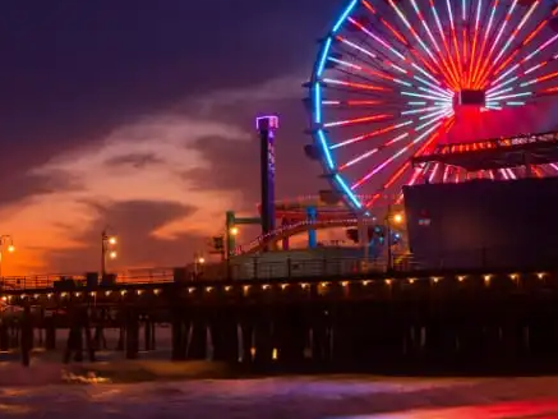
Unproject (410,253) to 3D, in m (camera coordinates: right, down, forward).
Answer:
(6.71, 2.26, 55.77)

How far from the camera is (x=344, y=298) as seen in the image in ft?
170

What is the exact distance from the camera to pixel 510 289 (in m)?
47.0

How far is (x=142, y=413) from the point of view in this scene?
28.8m

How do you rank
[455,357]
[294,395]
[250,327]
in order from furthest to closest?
[250,327] → [455,357] → [294,395]

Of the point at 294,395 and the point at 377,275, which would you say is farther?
the point at 377,275

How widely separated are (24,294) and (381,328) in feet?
83.3

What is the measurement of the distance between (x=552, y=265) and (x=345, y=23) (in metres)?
18.3

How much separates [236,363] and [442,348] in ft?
34.7

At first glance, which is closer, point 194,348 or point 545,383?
point 545,383

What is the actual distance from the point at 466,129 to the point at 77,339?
2655cm

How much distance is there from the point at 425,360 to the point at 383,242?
21368 millimetres

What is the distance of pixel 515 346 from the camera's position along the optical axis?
158 feet

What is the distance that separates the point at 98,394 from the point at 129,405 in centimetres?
683

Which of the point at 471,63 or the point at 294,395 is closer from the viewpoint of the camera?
the point at 294,395

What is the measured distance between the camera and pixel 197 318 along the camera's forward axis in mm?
58865

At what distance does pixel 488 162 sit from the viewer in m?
56.2

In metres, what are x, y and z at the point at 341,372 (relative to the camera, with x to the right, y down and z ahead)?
(2.92, 7.61, 50.62)

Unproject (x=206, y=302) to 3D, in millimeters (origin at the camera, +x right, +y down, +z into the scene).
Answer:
(-3859, 4915, 57174)

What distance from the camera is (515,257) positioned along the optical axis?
51.7 meters

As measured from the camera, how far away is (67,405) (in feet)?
101

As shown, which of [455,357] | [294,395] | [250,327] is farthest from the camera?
[250,327]

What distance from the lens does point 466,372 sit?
48.0 metres
